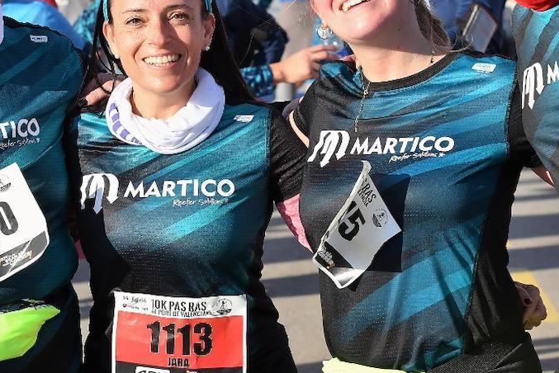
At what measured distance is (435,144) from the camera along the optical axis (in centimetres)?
270

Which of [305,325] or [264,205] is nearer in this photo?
[264,205]

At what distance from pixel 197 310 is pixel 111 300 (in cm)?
21

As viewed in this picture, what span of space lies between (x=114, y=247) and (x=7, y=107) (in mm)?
391

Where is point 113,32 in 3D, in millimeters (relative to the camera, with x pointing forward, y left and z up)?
(2992, 392, 364)

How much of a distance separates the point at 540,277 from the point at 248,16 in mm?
2425

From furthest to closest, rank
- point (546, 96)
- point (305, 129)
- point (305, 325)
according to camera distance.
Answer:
point (305, 325)
point (305, 129)
point (546, 96)

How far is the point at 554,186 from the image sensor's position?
261 cm

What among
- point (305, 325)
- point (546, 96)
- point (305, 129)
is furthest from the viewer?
point (305, 325)

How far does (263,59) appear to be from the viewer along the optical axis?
18.0 ft

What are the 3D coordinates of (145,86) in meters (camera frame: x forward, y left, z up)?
(2.89, 0.30, 0.23)

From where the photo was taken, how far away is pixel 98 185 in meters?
2.86

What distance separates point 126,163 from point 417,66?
69 centimetres

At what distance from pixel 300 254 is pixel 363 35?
4.83 meters

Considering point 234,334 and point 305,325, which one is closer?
point 234,334

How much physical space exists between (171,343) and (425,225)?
63 centimetres

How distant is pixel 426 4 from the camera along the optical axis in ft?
10.1

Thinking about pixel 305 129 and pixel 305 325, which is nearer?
pixel 305 129

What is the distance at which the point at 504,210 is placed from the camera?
9.04 feet

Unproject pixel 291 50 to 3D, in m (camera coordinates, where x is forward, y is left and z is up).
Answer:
(4.35, -0.04, 0.47)

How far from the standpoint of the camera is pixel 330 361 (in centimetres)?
289

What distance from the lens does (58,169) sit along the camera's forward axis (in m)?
2.83

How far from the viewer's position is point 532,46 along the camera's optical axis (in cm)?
258
